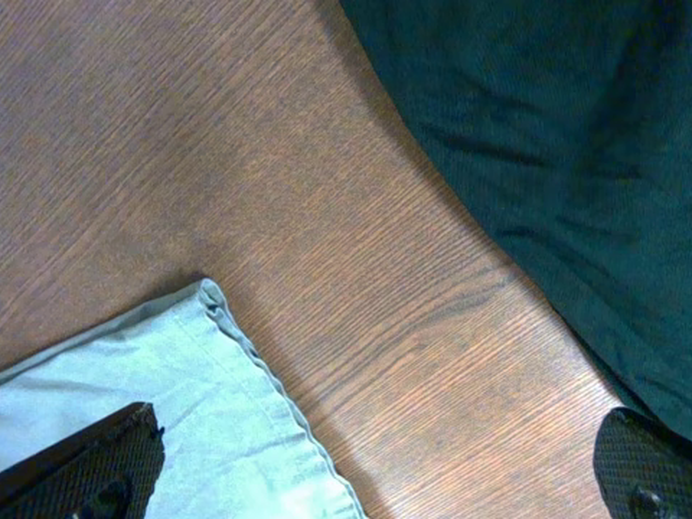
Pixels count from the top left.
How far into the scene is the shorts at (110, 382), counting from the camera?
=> 316 mm
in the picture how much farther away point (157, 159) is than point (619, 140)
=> 51 mm
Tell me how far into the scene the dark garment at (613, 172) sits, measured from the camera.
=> 231 mm
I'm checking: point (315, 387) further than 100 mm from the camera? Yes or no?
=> yes
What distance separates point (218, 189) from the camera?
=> 276 mm
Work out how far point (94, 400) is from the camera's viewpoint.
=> 320 mm
